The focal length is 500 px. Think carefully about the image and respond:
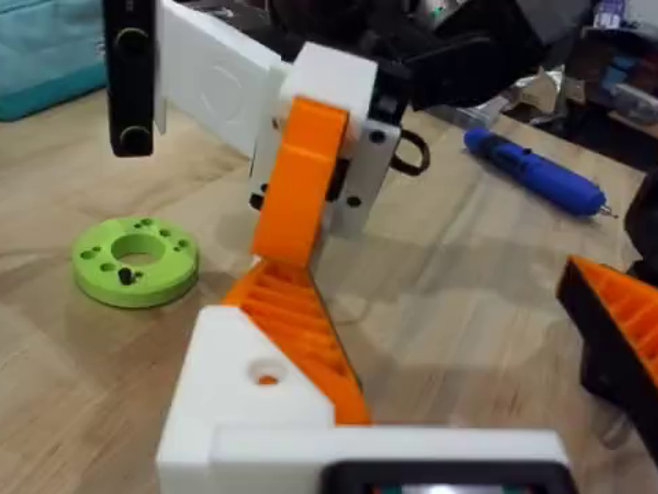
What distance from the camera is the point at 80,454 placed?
0.27m

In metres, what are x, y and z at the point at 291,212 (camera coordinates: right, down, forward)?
(-0.012, -0.011, 0.160)

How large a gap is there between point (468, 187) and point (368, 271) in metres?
0.26

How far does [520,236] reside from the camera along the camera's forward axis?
572mm

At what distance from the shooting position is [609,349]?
14.1cm

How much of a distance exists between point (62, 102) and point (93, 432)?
0.42 m

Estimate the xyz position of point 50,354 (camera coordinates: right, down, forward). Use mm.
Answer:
(-174, 67, 311)

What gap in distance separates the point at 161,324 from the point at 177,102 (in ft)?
0.50

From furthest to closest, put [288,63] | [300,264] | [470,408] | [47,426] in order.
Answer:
[470,408], [47,426], [288,63], [300,264]

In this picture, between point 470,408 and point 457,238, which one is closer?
point 470,408

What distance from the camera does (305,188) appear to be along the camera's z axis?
160 millimetres

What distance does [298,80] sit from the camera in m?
0.18

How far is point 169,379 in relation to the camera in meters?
0.32

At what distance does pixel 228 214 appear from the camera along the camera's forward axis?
1.545 feet

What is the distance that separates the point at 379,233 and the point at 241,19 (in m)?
0.46

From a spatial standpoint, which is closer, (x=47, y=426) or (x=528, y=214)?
(x=47, y=426)

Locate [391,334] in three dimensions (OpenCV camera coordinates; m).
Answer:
(0.050, 0.070, 0.399)

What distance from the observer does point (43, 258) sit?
37.2 cm

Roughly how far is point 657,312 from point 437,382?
0.25m

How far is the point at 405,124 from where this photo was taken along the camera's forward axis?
755 mm

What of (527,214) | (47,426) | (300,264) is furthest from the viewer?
(527,214)

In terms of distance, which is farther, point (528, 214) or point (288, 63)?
point (528, 214)
